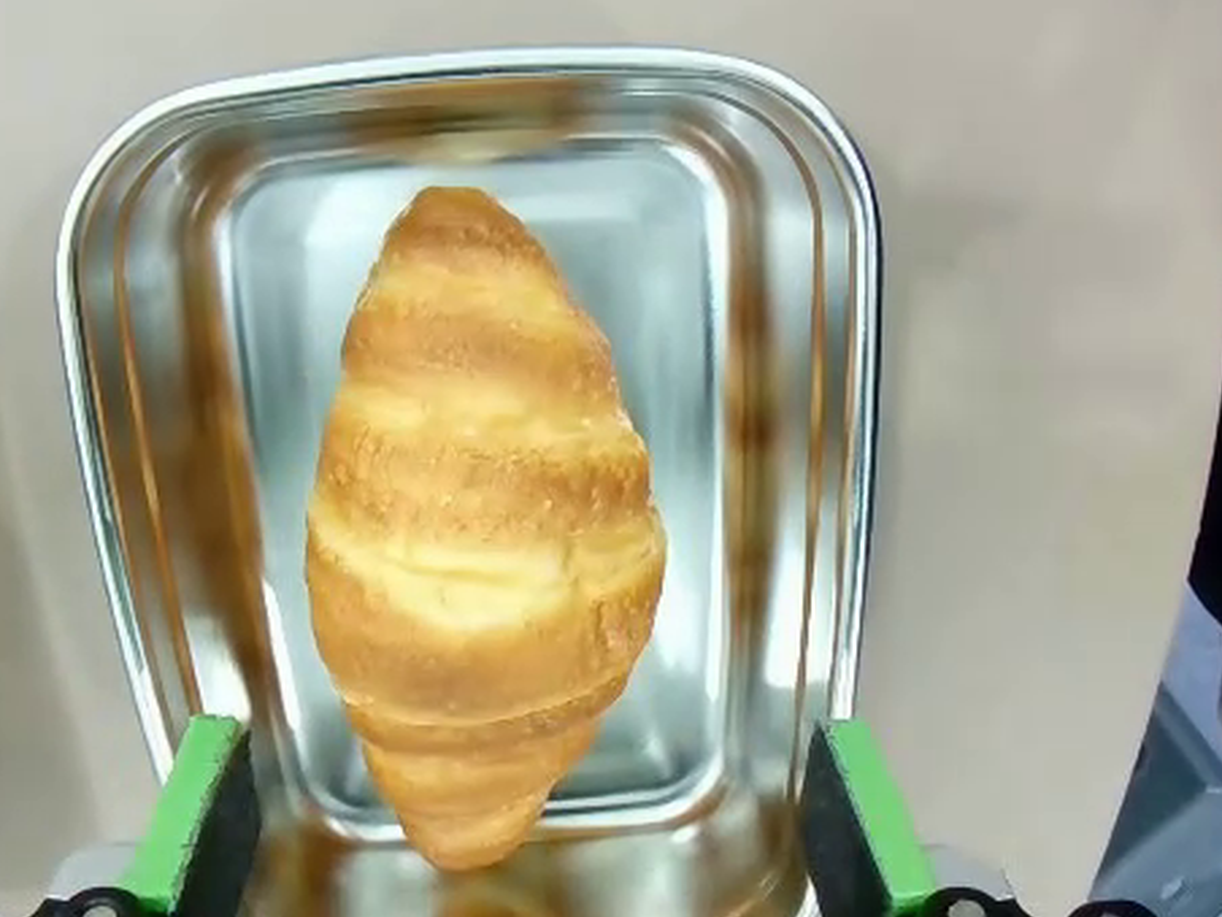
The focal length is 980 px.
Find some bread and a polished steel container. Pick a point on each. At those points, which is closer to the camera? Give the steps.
Bread: at (485, 528), depth ≈ 16.1 cm
Polished steel container: at (696, 190), depth ≈ 18.7 cm
Comparison: 16.1 < 18.7
Closer: bread
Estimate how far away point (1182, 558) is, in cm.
22.4
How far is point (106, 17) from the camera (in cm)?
17.5
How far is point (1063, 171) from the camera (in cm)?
19.1
